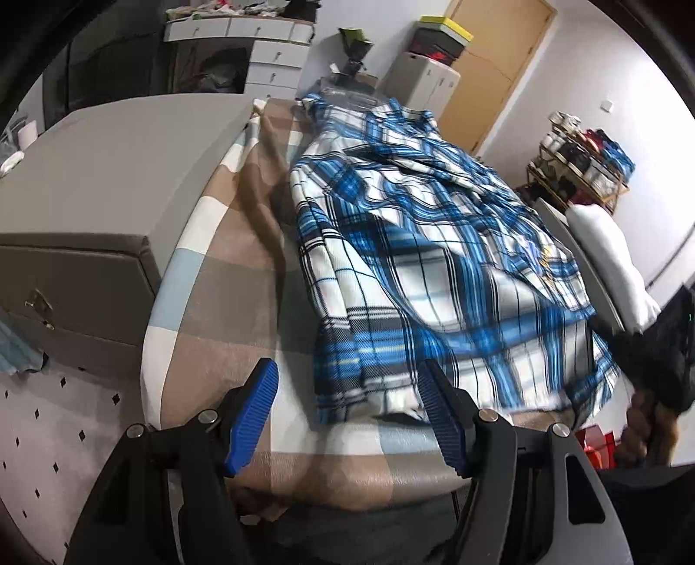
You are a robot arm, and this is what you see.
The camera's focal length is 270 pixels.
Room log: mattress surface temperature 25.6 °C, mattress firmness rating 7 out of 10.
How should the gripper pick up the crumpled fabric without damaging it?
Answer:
Pinch an edge gently and lift slowly
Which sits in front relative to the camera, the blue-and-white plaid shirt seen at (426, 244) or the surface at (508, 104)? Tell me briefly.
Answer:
I'd say the blue-and-white plaid shirt seen at (426, 244).
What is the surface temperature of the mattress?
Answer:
The mattress surface temperature is 25.6 °C.
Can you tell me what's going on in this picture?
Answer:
A gripper with two blue-padded fingers is facing a blue, white and black plaid garment spread over a brown and white checked bed in a bedroom.
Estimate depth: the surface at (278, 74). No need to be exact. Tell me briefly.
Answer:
Around 947 millimeters.
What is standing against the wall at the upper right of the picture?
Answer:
A rack filled with shoes
